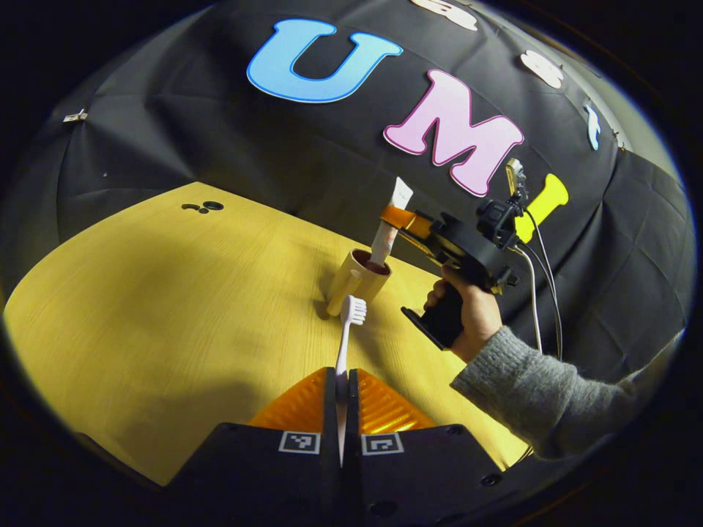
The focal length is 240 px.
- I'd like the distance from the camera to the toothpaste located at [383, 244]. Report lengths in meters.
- Roughly 0.359 meters.
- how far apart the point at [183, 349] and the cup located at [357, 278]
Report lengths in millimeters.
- Around 233 millimeters, point to point.
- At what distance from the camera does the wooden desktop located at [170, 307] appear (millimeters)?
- Its depth is about 213 millimeters.
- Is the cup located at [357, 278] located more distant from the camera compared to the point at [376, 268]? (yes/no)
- No.
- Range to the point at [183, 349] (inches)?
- The depth is 7.1 inches.
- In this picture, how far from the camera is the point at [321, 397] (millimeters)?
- It's 96 millimeters away.
